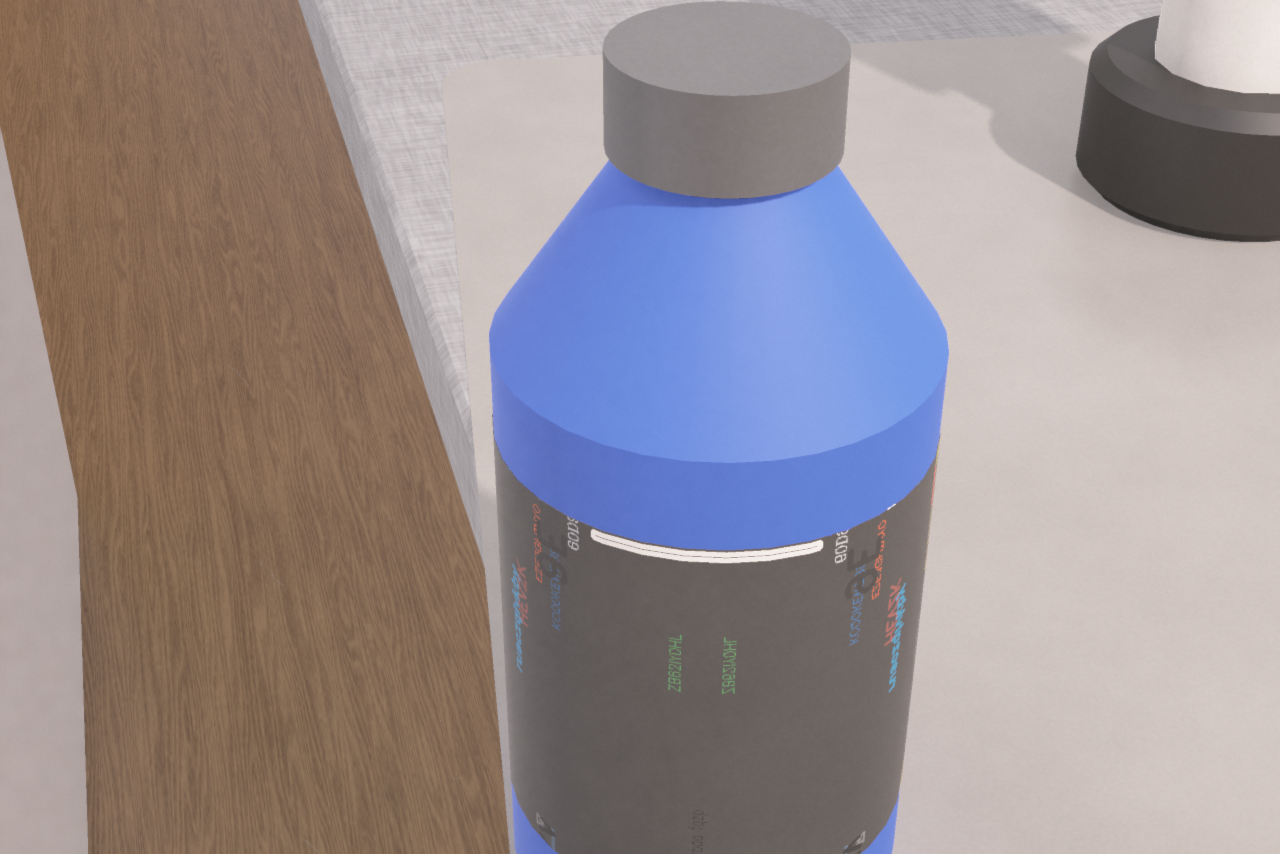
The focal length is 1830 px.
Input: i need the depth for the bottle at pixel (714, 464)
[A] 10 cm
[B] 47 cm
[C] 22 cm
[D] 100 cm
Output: [C]
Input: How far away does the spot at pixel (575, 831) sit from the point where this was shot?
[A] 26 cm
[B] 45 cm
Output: [A]
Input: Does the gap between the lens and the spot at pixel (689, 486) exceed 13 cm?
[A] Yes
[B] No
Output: [A]
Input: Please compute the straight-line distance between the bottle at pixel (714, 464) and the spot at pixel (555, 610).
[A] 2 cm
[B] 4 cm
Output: [B]
